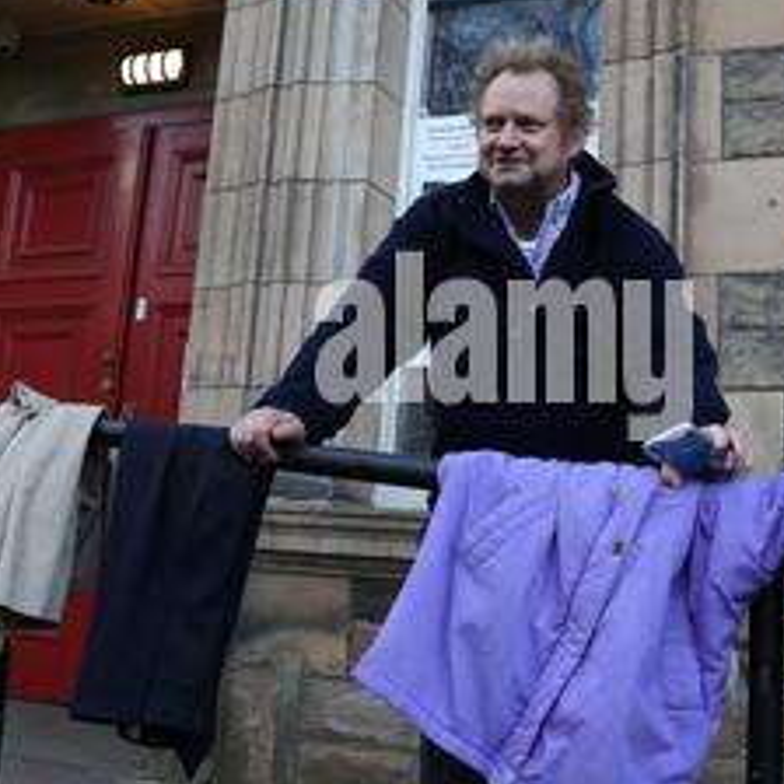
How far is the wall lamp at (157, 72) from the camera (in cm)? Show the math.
Opposite edges: (117, 74), (188, 66)
True size ~ 33.5 cm
Size in the image = sqrt((188 - 117)**2 + (74 - 66)**2) = 71 px
Focal length ~ 1220 px
Distance = focal length * true size / size in the image = 1220 * 33.5 / 71 = 575.6 cm
